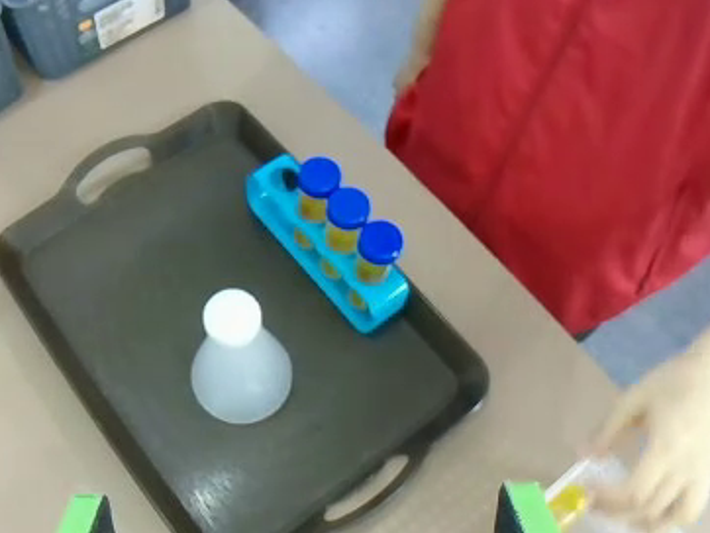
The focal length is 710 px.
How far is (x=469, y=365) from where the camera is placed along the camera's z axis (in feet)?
1.950

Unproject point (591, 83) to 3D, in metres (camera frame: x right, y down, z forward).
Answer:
(0.196, -0.152, 0.555)

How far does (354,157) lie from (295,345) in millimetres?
209

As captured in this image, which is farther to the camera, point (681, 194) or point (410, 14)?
point (410, 14)

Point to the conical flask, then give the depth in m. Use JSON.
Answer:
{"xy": [238, 365], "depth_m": 0.503}

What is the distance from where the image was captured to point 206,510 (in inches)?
21.12

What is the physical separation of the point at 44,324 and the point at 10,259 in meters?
0.079

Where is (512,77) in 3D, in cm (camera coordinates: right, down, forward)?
(14.2, -16.9, 61.2)

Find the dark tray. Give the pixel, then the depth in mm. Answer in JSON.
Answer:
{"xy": [116, 269], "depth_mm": 624}

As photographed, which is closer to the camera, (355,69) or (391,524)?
(391,524)

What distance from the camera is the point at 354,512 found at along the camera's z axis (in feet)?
1.686

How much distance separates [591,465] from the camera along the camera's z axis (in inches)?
20.89

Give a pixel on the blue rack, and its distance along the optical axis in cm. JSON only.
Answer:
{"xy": [330, 259], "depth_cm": 58.8}

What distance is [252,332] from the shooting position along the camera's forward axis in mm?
462

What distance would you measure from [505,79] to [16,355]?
1.651 ft

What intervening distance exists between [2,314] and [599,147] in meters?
0.552

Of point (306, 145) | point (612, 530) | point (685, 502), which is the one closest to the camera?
point (685, 502)

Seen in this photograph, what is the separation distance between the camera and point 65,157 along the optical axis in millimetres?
681

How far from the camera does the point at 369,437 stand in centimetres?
57.7

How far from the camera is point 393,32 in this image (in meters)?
2.067
